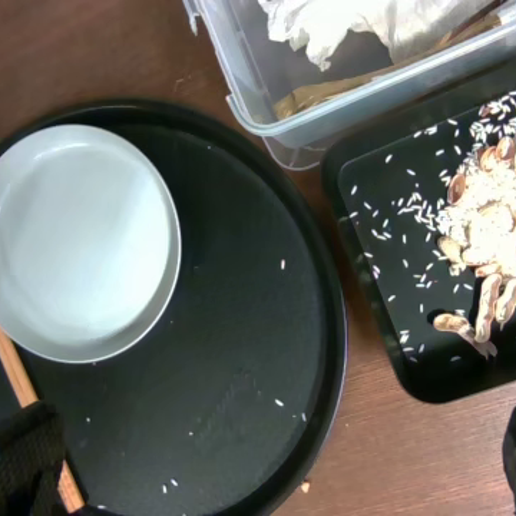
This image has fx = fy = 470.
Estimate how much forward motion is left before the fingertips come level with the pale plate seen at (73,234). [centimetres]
28.2
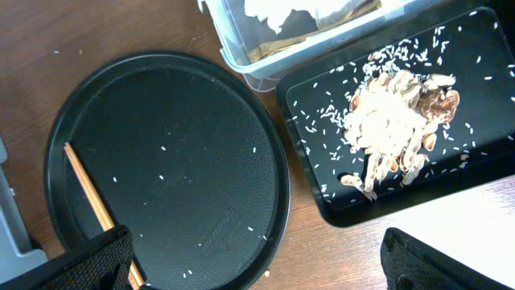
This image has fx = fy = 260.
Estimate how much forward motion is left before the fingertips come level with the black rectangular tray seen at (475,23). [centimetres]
25.4
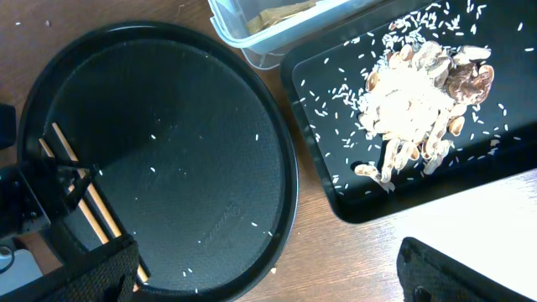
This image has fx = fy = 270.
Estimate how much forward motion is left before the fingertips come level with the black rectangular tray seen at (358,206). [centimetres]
17.7
